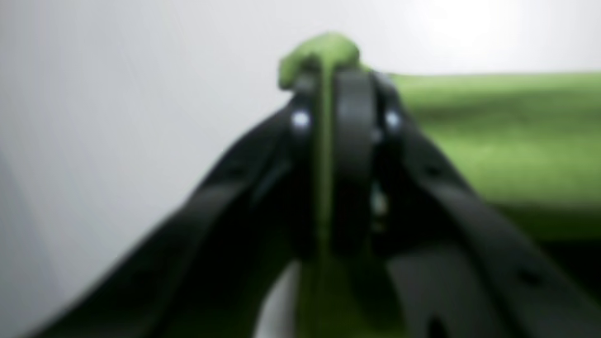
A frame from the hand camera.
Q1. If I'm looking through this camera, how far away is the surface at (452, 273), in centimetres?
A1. The surface at (452, 273) sits about 7.4 cm away.

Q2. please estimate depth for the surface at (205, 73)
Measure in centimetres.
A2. About 24.2 cm.

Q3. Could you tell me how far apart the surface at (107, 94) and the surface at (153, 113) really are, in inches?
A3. I get 1.3 in.

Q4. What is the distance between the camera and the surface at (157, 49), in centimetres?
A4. That's 25.6 cm.

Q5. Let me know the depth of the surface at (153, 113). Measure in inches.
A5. It's roughly 9.8 in from the lens.

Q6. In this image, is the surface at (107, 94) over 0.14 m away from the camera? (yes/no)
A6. yes

